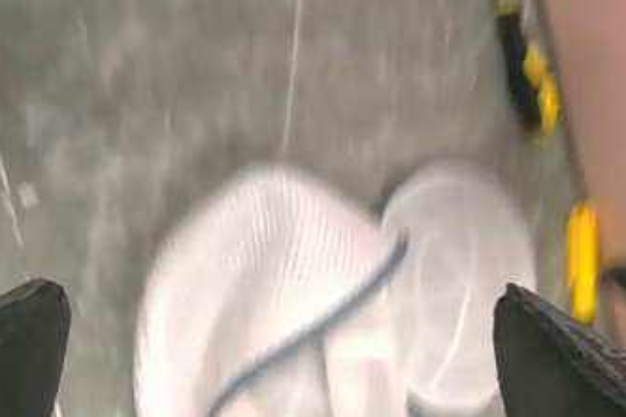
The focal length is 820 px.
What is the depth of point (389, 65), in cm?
53.0
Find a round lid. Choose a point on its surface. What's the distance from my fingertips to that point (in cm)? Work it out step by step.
Where the fingertips would meet: pixel (277, 297), depth ≈ 14.9 cm
Round lid: pixel (455, 214), depth ≈ 53.2 cm
Ahead = object depth - fingertip depth = 53.2 - 14.9 = 38.3 cm
Right of the fingertips ≈ 10.0 cm
Down from the fingertips ≈ -0.9 cm
Distance = √(ahead² + right² + down²) = √(38.3² + 10.0² + (-0.9)²) = 39.6 cm
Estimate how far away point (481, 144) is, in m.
0.577
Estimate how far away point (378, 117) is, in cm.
51.7
